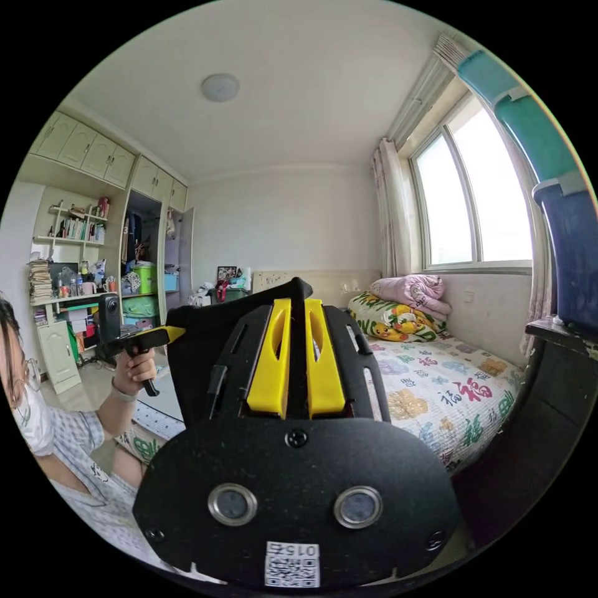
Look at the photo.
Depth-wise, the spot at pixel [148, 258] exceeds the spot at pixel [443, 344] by 1.26 meters.
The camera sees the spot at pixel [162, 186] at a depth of 2.14 meters.
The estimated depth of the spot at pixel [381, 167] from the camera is 2.05 meters.
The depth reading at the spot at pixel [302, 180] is 2.69 meters.
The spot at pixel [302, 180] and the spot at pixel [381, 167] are 1.37 meters apart.
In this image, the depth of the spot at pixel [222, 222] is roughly 2.85 meters.
